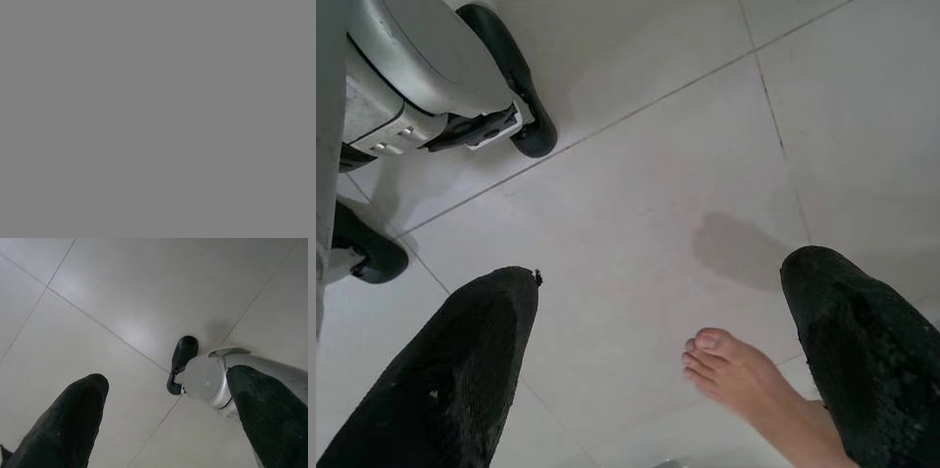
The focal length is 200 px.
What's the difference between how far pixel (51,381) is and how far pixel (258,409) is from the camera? around 58.6 cm
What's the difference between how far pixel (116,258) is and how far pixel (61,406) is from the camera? around 53.2 cm
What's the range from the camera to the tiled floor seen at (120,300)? around 60.4 cm
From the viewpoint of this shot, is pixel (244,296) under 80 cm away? yes
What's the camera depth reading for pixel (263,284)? around 57.2 cm
